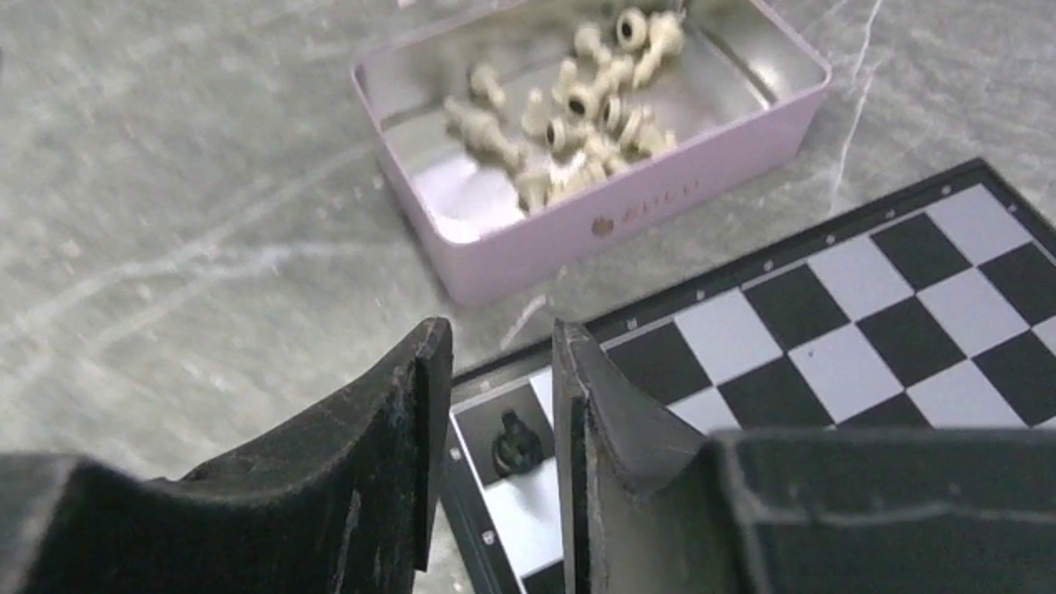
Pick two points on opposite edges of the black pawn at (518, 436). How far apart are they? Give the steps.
Physical span ~ 2.1 cm
Endpoints: (518, 416), (518, 475)
Span in the image = 475 - 416 = 59 px
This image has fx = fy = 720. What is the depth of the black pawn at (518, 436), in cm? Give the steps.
Distance = focal length * physical span / span in the image = 720 * 2.1 / 59 = 25.6 cm
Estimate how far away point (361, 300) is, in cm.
31.5
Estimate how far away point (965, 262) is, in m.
0.303
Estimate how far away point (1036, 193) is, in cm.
34.1
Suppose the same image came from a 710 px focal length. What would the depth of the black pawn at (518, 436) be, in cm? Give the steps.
Distance = focal length * physical span / span in the image = 710 * 2.1 / 59 = 25.3 cm
